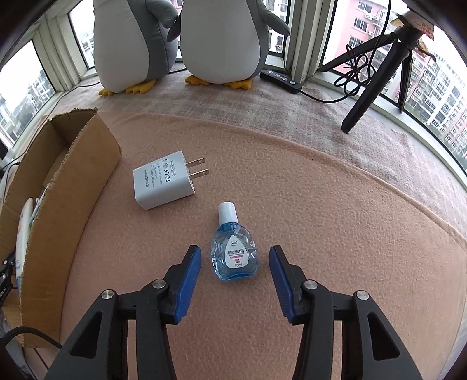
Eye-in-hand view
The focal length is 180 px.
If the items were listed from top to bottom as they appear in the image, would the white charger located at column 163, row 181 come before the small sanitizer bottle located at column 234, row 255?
yes
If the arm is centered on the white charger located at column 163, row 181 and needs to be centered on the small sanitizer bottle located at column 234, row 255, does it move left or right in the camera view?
right
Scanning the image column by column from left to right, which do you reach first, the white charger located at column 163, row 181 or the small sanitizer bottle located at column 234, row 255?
the white charger
